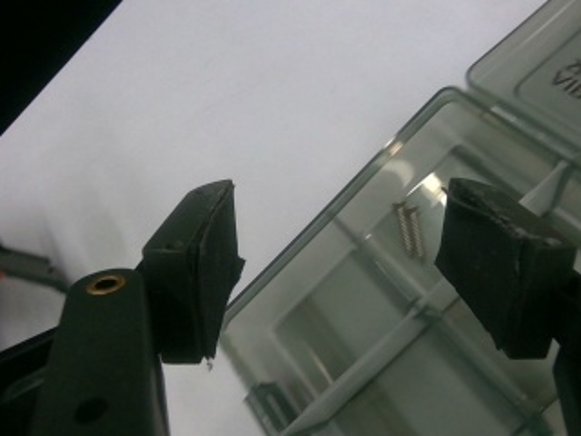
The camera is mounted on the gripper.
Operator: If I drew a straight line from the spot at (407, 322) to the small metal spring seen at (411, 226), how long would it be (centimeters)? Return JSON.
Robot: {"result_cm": 5.6}
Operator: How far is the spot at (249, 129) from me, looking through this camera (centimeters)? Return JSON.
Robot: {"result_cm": 23.4}
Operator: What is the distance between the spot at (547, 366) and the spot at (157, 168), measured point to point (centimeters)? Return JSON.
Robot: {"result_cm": 23.6}
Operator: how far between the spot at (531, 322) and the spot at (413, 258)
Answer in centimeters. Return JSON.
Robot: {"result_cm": 9.4}
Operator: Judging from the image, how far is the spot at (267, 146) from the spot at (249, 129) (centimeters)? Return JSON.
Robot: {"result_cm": 1.9}
